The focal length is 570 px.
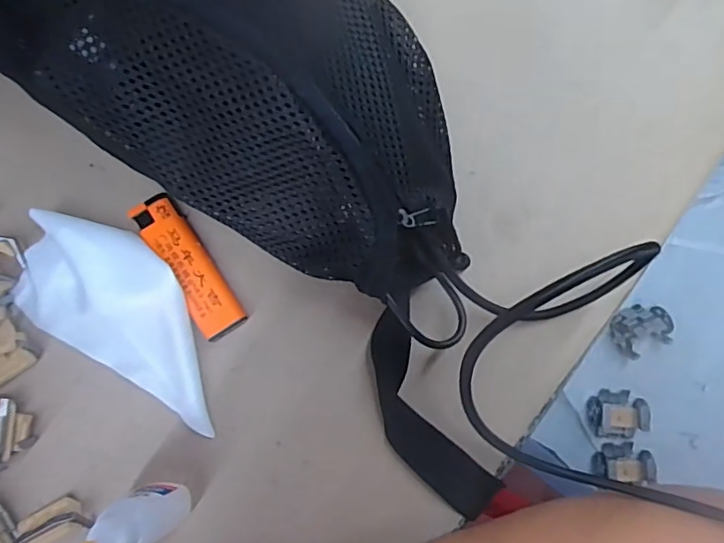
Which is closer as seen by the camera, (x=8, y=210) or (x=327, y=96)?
(x=327, y=96)

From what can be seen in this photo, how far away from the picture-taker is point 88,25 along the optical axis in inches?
8.88

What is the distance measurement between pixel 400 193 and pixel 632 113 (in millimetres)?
157

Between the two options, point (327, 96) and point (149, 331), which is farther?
point (149, 331)

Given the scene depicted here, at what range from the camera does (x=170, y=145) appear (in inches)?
9.28

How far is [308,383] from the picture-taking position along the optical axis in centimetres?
29.6

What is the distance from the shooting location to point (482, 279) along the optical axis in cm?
30.0

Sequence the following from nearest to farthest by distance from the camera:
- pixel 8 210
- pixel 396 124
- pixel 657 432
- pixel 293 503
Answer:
pixel 396 124 → pixel 293 503 → pixel 8 210 → pixel 657 432

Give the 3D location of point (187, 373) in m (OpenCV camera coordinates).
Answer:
(-0.090, 0.053, 0.289)

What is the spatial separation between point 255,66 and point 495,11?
0.17 meters

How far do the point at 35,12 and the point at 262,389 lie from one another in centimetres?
20.1

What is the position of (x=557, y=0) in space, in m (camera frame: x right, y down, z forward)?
(0.110, -0.154, 0.323)

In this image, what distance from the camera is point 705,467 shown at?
0.54 meters

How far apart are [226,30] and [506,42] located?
16.9 cm

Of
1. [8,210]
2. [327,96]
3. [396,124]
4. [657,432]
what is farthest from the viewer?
[657,432]

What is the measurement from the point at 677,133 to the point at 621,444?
1.150 feet

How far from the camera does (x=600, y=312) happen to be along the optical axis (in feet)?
0.98

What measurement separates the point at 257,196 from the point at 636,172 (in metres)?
0.21

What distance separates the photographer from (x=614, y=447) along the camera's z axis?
551 millimetres

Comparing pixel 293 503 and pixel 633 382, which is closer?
pixel 293 503

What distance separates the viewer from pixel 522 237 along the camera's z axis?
1.006 ft

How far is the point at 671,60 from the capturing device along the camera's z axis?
317 millimetres

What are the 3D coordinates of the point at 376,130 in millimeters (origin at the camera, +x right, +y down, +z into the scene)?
(6, -63, 251)
